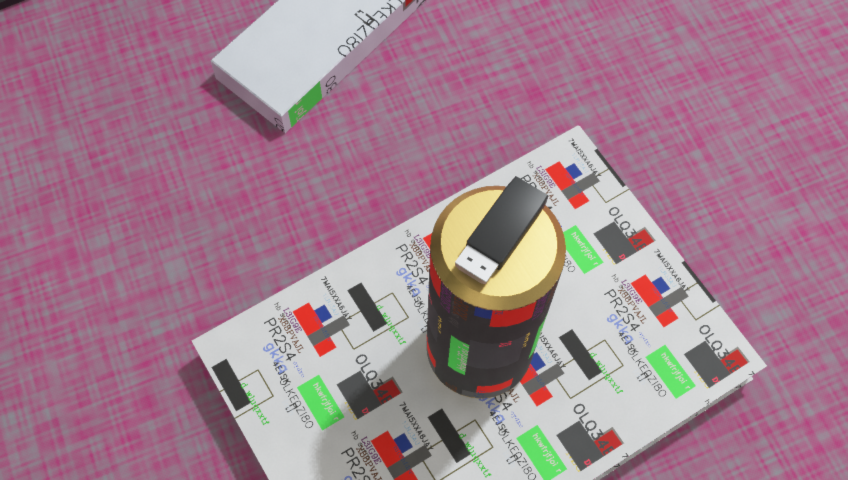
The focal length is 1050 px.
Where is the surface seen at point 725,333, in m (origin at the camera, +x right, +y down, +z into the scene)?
(0.153, 0.048, 0.533)

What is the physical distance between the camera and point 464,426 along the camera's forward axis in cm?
51.2

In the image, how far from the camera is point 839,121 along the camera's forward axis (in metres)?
0.61

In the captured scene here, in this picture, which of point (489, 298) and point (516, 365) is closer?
point (489, 298)

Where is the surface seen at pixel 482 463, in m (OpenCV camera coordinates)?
(0.028, 0.108, 0.505)

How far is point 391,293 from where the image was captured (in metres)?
0.54

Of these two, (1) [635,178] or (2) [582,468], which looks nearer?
(2) [582,468]

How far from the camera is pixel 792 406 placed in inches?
21.37

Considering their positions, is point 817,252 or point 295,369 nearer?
point 295,369

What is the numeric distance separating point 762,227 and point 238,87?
30.6 cm

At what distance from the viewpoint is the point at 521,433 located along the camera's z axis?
1.677ft

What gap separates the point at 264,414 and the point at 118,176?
6.81 inches

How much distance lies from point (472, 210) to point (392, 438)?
0.492 ft

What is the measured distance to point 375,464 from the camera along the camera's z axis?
504 millimetres

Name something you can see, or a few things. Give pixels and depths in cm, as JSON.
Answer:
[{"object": "can", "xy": [492, 313], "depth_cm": 40.3}]

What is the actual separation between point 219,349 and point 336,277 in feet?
0.23

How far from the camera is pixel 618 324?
535 millimetres

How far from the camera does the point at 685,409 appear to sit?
0.52 m
